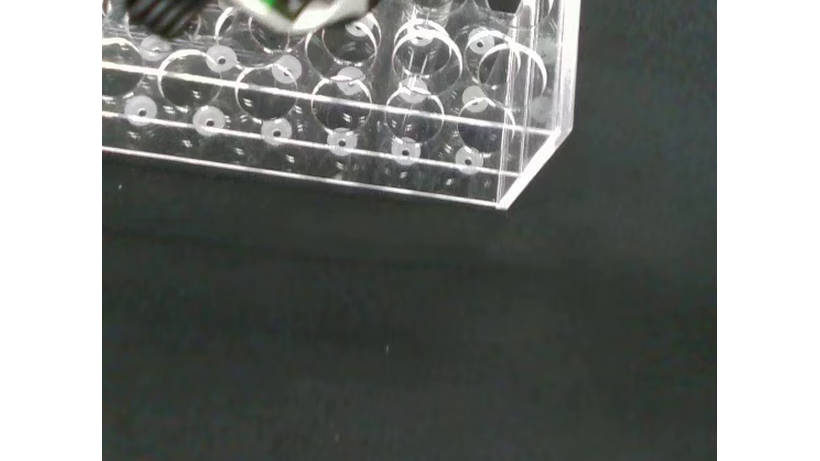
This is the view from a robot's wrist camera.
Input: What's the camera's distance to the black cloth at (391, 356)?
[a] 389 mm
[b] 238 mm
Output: [b]
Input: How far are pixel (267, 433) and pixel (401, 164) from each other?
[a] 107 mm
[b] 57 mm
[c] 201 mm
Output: [a]
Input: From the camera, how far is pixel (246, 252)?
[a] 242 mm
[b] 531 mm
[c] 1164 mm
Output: [a]
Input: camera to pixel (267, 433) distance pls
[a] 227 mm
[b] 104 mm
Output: [a]
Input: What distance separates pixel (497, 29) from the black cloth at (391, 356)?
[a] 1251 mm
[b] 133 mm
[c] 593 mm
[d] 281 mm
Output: [b]
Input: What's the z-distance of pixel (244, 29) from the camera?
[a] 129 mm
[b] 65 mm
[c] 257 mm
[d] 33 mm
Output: [c]
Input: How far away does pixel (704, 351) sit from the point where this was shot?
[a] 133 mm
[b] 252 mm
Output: [b]
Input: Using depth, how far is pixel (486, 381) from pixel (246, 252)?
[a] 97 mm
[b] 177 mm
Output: [a]
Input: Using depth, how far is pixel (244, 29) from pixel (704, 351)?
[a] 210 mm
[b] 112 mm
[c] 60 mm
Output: [a]
